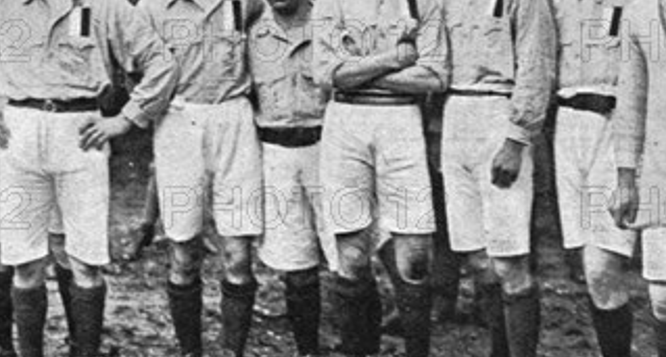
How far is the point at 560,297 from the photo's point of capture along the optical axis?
363 inches

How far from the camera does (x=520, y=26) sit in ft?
20.5

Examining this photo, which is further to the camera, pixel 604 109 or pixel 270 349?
pixel 270 349

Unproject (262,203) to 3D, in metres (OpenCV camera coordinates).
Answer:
(-0.34, 0.12, 6.77)

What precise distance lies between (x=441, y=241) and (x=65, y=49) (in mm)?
3130

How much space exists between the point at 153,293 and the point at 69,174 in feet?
9.24

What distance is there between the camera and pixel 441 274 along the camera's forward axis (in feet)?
28.0

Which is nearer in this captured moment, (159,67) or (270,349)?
(159,67)

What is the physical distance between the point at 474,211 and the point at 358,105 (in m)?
0.73

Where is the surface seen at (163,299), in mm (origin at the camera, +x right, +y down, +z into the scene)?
(-1074, 770, 9057)

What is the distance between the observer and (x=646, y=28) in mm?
5848

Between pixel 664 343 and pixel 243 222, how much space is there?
2028 millimetres

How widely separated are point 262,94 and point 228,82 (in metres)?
0.19

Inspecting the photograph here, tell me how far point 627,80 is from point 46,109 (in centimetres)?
260

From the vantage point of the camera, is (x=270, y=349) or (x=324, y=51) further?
(x=270, y=349)

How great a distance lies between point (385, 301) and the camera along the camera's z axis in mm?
8983

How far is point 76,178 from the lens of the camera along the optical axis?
258 inches

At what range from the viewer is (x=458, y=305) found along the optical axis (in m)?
8.79

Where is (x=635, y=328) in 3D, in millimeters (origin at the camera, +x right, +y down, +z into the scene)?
(1794, 891, 8377)

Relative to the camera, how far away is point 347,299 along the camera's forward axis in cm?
672

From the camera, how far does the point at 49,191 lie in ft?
21.8
